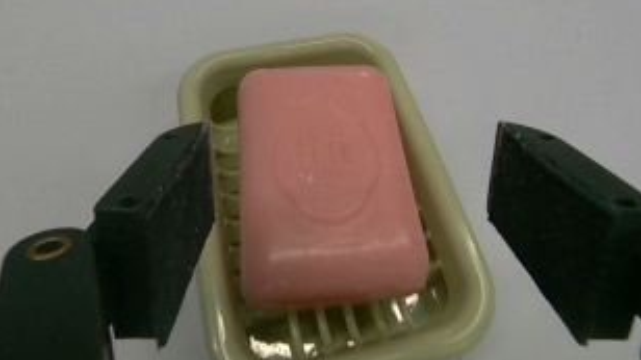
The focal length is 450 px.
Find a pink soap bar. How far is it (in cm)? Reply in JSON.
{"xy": [331, 246], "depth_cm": 12.3}
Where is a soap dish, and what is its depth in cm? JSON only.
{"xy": [396, 336], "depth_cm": 12.6}
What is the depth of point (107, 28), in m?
0.225
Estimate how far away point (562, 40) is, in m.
0.228
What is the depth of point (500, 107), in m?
0.205
